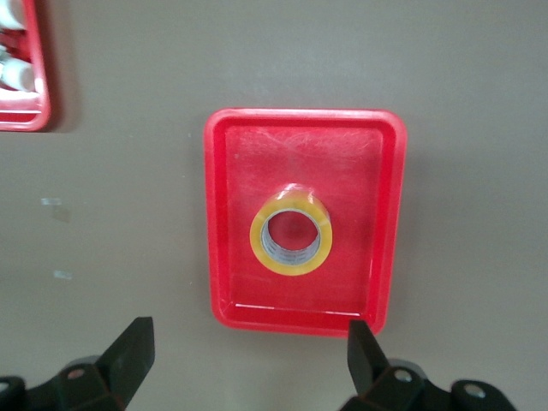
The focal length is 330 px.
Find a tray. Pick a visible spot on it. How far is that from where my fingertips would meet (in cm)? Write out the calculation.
Where the fingertips would meet: pixel (254, 327), depth ≈ 16.4 cm
Tray: pixel (233, 172), depth ≈ 48.4 cm
Forward = object depth - fingertip depth = 48.4 - 16.4 = 32.0 cm
Right of the fingertips ≈ -5.2 cm
Down from the fingertips ≈ -11.0 cm
Straight-line distance = sqrt(forward^2 + right^2 + down^2) = sqrt(32.0^2 + (-5.2)^2 + (-11.0)^2) = 34.2 cm
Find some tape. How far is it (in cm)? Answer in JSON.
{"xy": [290, 233], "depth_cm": 49.9}
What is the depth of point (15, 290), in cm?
59.2
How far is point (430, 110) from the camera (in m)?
0.430
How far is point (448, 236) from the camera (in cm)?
47.1
